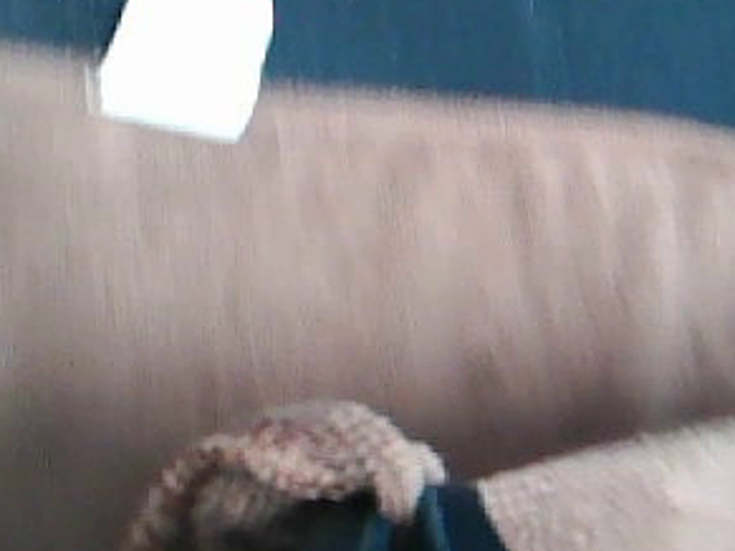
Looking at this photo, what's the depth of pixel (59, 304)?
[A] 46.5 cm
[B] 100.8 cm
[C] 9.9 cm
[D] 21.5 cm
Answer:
[D] 21.5 cm
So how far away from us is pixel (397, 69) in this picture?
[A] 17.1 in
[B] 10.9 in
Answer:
[B] 10.9 in
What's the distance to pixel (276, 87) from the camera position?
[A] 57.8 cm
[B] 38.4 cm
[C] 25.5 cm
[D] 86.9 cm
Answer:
[C] 25.5 cm
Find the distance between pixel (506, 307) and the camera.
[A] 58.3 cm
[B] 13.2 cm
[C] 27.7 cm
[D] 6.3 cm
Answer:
[C] 27.7 cm
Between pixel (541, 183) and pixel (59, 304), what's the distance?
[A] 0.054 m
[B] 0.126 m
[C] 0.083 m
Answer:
[B] 0.126 m
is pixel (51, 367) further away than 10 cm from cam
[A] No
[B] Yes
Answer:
[B] Yes
